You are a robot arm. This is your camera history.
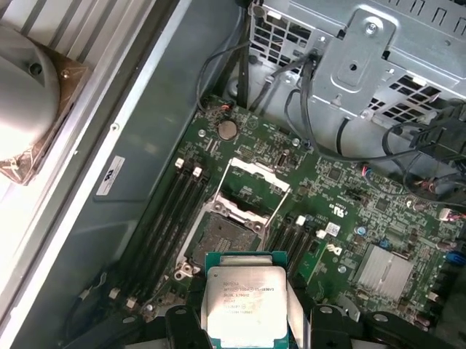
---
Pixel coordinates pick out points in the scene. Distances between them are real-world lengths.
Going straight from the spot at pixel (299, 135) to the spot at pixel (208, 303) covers 19.8 centimeters.
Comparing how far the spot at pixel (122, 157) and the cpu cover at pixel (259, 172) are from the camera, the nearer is the spot at pixel (122, 157).
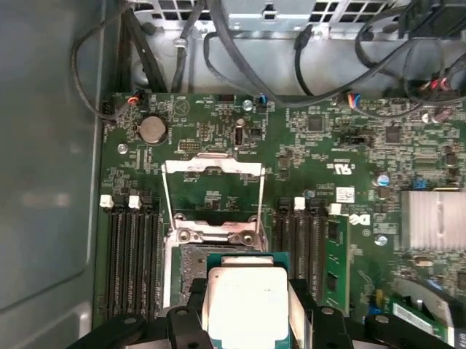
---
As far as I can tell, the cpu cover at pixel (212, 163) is 21.5 centimeters from the camera.
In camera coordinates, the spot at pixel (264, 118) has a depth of 21.9 centimeters.
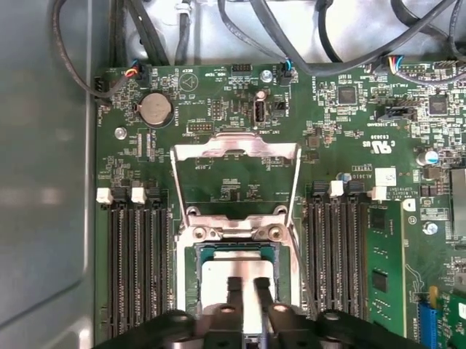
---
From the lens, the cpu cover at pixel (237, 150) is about 18.4 centimeters away.
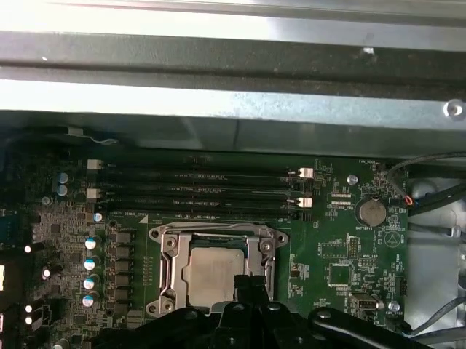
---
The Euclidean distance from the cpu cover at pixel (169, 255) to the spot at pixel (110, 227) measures 4.9 centimeters.
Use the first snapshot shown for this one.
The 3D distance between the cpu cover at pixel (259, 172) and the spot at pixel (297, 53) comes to 12.4 centimeters.
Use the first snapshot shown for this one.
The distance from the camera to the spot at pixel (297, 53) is 28.2 centimeters.
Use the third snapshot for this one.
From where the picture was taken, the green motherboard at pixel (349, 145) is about 18.3 centimeters away.
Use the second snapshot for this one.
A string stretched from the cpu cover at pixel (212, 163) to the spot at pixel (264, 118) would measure 5.3 centimeters.
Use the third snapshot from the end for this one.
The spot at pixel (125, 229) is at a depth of 21.3 centimeters.
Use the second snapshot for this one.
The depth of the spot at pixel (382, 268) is 20.9 centimeters.
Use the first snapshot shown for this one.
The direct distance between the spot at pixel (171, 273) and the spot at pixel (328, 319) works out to 22.7 centimeters.
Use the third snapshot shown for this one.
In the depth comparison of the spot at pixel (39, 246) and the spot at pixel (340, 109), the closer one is the spot at pixel (39, 246).
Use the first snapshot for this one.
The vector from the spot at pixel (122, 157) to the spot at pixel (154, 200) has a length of 11.2 centimeters.
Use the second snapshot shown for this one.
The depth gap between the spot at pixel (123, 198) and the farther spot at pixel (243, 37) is 3.5 centimeters.
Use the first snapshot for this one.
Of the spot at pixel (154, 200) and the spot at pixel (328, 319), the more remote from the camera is the spot at pixel (154, 200).
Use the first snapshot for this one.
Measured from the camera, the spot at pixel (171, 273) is 30.2 centimeters away.
